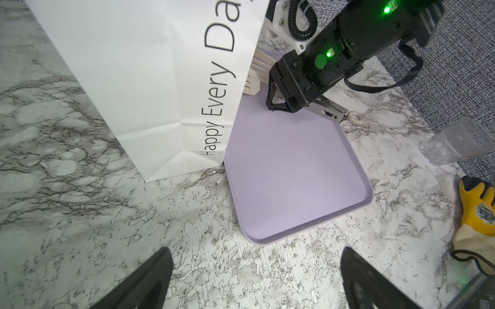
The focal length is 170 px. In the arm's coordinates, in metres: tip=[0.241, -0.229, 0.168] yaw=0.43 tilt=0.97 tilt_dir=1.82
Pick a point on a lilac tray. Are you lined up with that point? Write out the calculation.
Lilac tray: at (298, 179)
Spot straight below the gripper: (221, 256)
Offset right in the image: about 0.125 m
Offset up in the image: about 0.112 m
Image right, in the arm's axes = (cos(yaw), sin(yaw)) = (cos(0.43), sin(0.43)) = (0.909, 0.417)
Image up, in the arm's axes = (-sin(yaw), cos(yaw)) = (-0.417, 0.909)
Move = offset right * image right + offset up * image up = 0.125 * (0.909, 0.417) + 0.112 * (-0.417, 0.909) = (0.067, 0.154) m
Goal = tip + move = (0.241, -0.229) + (0.067, 0.154) = (0.308, -0.075) m
Length of the move = sqrt(0.067^2 + 0.154^2) = 0.168 m
Lined up (within 0.02 m)? 0.168 >= 0.02, so no
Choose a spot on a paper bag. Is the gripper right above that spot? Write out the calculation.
Paper bag: at (157, 58)
Spot straight below the gripper: (221, 256)
Offset right in the image: about -0.070 m
Offset up in the image: about 0.108 m
Image right, in the arm's axes = (cos(yaw), sin(yaw)) = (cos(0.43), sin(0.43)) = (0.909, 0.417)
Image up, in the arm's axes = (-sin(yaw), cos(yaw)) = (-0.417, 0.909)
Move = offset right * image right + offset up * image up = -0.070 * (0.909, 0.417) + 0.108 * (-0.417, 0.909) = (-0.109, 0.069) m
Goal = tip + move = (0.241, -0.229) + (-0.109, 0.069) = (0.132, -0.160) m
Length of the move = sqrt((-0.109)^2 + 0.069^2) = 0.129 m
Lined up (within 0.02 m)? 0.129 >= 0.02, so no
